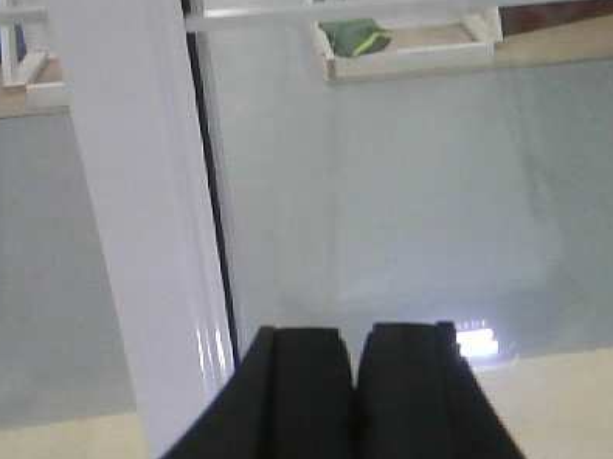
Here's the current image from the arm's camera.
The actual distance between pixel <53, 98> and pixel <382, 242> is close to twenty-six centimetres.
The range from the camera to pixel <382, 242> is sixty centimetres.
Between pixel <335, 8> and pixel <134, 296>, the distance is twenty-six centimetres.
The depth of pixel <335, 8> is forty-eight centimetres.
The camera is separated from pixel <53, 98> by fifty-two centimetres.
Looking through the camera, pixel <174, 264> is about fifty-six centimetres away.
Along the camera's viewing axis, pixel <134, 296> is fifty-seven centimetres out.
